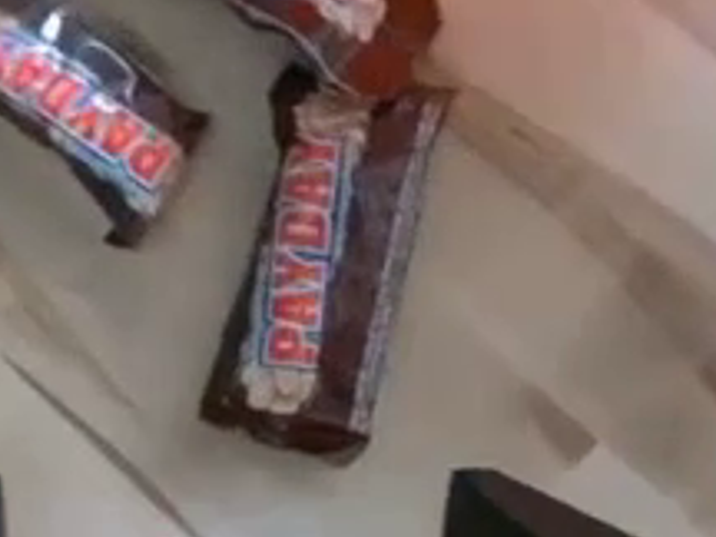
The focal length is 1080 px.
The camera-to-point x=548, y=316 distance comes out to 280 millimetres.
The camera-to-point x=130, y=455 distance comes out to 274 millimetres.
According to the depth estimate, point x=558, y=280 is 281 millimetres from the camera.
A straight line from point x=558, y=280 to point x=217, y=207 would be 87 millimetres long.
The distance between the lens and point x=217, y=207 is 281 millimetres.
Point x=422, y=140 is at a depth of 262 millimetres.
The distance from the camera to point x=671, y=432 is 278 millimetres.
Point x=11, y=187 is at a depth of 279 millimetres.
